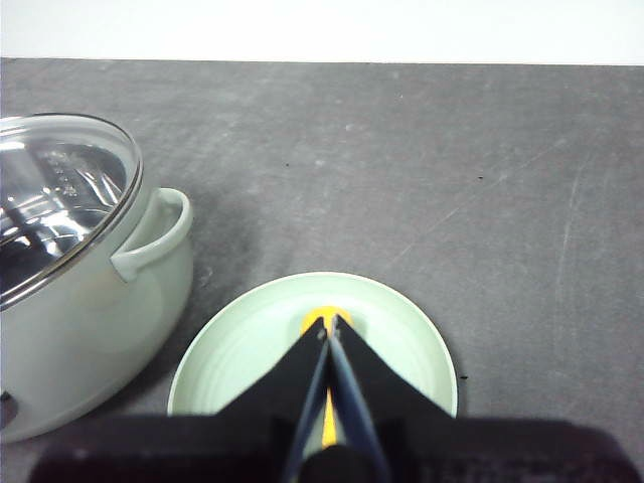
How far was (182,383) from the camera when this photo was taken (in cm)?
33.3

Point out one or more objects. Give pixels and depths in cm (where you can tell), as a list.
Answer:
- steamer (70,273): 27.2 cm
- plate (253,343): 37.0 cm
- corn (314,320)

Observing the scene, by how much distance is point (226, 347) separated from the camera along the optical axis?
0.36 metres

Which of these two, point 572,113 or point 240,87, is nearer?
point 572,113

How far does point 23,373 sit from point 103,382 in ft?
0.18

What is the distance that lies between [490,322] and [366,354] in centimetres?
29.3

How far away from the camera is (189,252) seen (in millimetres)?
392

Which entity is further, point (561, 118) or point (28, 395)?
point (561, 118)

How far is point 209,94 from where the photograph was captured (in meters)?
0.72

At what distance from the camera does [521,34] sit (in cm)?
65.3

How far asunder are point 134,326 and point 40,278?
78mm

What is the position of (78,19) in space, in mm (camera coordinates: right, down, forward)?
(-465, -409, 842)

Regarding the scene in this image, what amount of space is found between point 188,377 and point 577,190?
411mm

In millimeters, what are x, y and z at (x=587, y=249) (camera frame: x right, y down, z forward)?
(232, 8, 412)

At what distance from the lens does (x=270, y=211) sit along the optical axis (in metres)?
0.50

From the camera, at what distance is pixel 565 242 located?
1.380 feet

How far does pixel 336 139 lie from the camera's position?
0.59m

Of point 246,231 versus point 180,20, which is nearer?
point 246,231
